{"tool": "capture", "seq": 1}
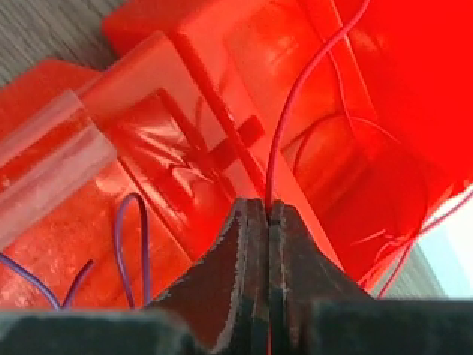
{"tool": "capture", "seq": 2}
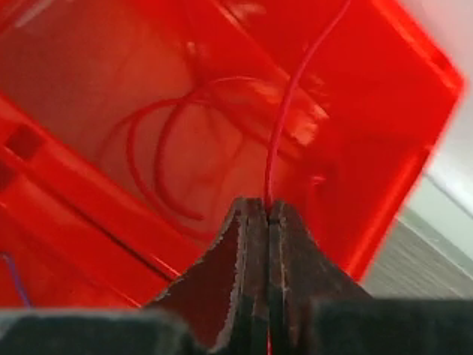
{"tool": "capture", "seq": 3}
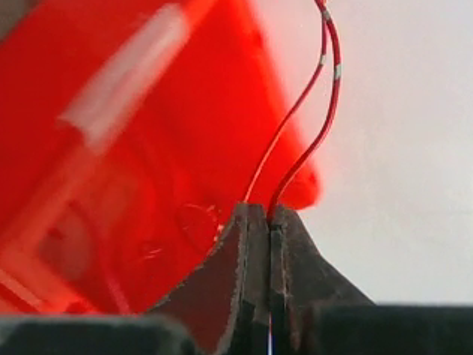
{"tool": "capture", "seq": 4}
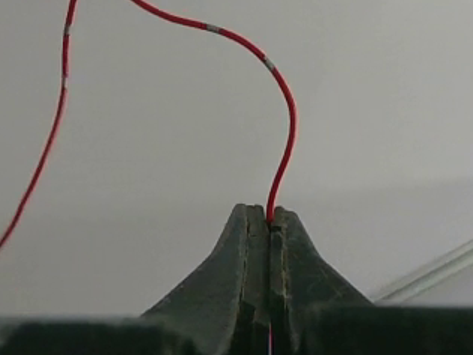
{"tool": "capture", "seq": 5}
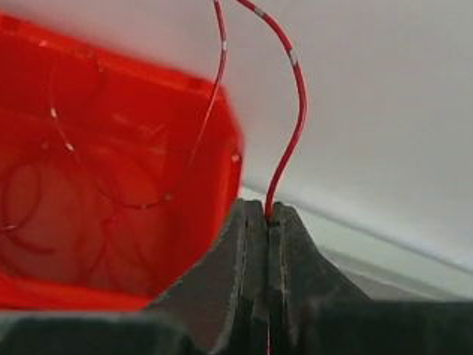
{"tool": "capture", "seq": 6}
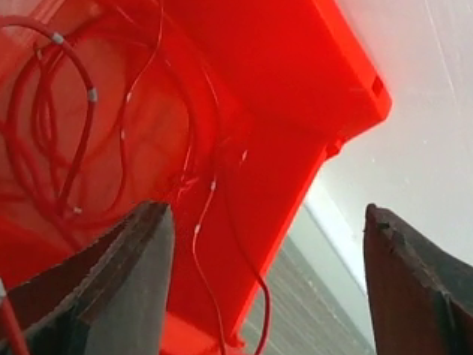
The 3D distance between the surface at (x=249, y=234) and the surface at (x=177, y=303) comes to 40 millimetres.
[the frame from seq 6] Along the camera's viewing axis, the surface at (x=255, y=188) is 260 millimetres out.
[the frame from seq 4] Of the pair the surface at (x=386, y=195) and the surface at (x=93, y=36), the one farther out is the surface at (x=386, y=195).
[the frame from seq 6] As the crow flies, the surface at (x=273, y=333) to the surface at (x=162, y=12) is 194 millimetres.
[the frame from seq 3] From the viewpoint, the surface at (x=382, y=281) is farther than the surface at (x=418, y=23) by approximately 132 millimetres.
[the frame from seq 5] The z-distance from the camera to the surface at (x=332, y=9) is 234 millimetres.
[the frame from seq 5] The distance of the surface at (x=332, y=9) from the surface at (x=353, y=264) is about 225 millimetres.
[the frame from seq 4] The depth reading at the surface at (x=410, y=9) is 326 millimetres.
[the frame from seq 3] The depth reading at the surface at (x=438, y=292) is 302 millimetres.
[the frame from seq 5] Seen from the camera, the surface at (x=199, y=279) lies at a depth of 96 millimetres.
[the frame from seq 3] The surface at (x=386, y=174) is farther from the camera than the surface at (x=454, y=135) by 36 millimetres.
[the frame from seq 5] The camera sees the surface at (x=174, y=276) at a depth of 328 millimetres.
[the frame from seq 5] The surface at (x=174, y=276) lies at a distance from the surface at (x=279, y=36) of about 147 millimetres.
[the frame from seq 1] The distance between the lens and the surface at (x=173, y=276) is 247 millimetres.
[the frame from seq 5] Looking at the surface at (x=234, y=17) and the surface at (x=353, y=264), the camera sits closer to the surface at (x=234, y=17).
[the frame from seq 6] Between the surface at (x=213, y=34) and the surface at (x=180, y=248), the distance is 92 millimetres.
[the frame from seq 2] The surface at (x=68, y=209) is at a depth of 146 millimetres.
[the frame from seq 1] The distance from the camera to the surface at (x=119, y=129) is 136 millimetres.
